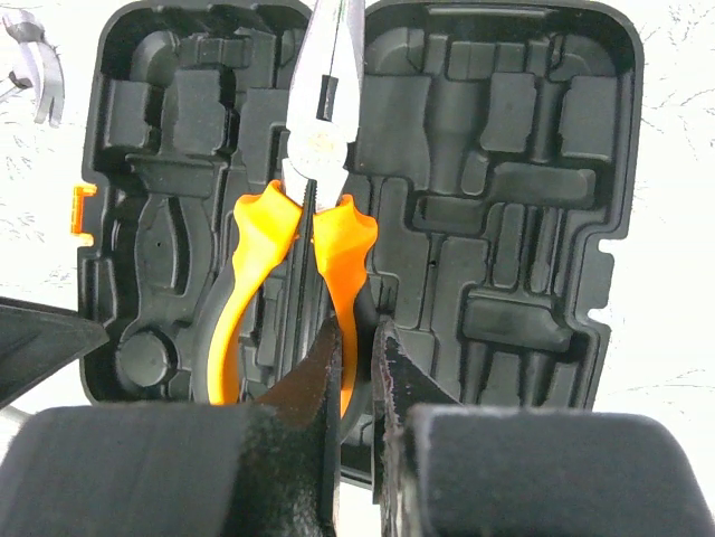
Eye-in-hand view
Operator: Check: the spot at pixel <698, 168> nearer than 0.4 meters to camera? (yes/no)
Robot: yes
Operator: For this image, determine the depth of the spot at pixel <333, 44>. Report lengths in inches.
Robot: 4 inches.
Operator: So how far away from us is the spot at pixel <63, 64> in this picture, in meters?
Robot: The depth is 0.30 meters.
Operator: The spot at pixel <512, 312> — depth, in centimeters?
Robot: Somewhere near 22 centimeters.
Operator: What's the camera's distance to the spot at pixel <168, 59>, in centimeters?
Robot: It's 27 centimeters away.
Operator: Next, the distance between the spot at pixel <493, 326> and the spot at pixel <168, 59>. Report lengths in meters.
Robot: Roughly 0.25 meters in a straight line.
